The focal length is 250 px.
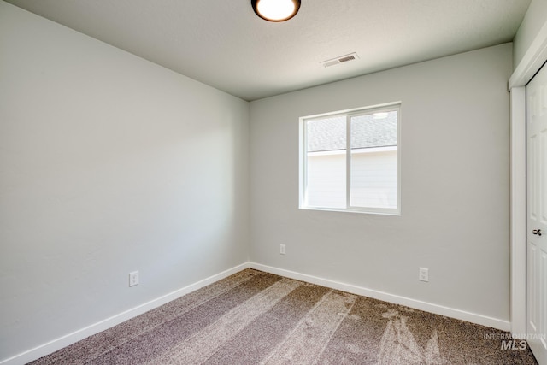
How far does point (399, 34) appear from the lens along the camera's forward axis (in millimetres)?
2057

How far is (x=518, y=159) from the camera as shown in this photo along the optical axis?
6.66 feet

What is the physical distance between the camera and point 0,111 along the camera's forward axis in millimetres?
1705

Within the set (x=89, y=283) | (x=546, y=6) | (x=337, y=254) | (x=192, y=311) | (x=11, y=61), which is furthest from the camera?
(x=337, y=254)

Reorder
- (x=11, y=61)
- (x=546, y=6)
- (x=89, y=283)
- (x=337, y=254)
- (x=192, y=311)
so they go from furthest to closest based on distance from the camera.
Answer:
(x=337, y=254) → (x=192, y=311) → (x=89, y=283) → (x=11, y=61) → (x=546, y=6)

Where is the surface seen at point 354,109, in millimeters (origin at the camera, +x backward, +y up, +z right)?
(-2963, 850, 945)

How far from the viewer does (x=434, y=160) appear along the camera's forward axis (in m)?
2.47

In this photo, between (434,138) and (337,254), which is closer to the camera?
(434,138)

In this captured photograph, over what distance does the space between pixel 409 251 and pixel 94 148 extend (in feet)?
10.2

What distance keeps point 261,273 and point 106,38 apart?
3143mm

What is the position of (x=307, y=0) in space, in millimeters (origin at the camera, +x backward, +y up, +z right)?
(-1673, 1202, 223)

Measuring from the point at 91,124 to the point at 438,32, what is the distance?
9.66 feet

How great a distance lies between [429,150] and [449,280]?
1.25 m

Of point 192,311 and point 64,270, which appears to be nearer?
point 64,270

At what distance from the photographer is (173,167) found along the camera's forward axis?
110 inches

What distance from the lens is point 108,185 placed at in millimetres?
2246

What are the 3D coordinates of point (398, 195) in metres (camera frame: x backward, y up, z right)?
(-2.72, -0.14, 1.34)

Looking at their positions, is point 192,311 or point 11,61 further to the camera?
point 192,311

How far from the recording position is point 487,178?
2.25 m

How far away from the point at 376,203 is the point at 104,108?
2.87 meters

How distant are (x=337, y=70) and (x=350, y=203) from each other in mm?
1503

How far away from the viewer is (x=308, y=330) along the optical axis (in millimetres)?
2195

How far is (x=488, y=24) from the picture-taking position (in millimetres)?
1908
